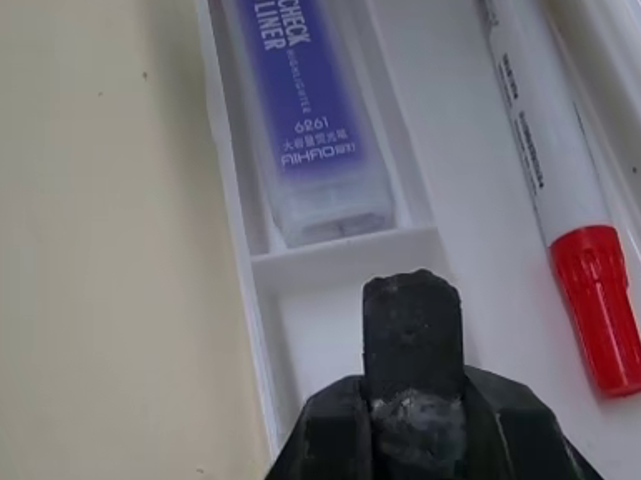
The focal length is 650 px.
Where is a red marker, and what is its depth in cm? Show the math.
Location: (548, 177)
Edge pixels: (525, 167), (589, 148)
Span in pixels = sqrt((589 - 525)**2 + (167 - 148)**2) = 67 px
Actual span ~ 1.4 cm
Distance from the camera = focal length * actual span / span in pixels = 650 * 1.4 / 67 = 13.6 cm
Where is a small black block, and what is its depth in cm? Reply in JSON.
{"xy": [410, 345], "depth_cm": 9.3}
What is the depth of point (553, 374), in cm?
13.2
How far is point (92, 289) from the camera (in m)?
0.142
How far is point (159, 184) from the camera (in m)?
0.152
